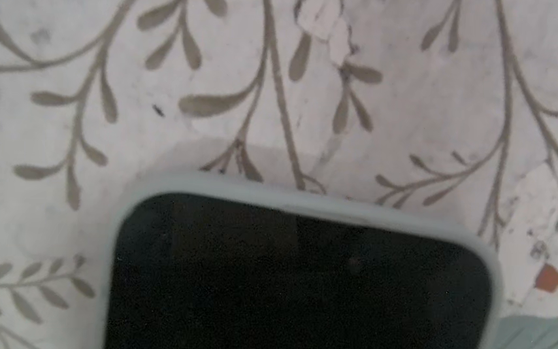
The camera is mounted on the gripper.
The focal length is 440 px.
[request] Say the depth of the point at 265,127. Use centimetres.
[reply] 8.4 centimetres or so.
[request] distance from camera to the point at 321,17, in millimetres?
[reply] Depth: 83 millimetres.
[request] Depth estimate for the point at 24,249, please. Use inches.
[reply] 3.3 inches.
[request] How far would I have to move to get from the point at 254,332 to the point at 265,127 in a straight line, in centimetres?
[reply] 3.7 centimetres or so.
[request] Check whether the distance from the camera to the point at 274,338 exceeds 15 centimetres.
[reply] No.
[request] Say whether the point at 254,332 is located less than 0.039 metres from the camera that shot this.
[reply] No.
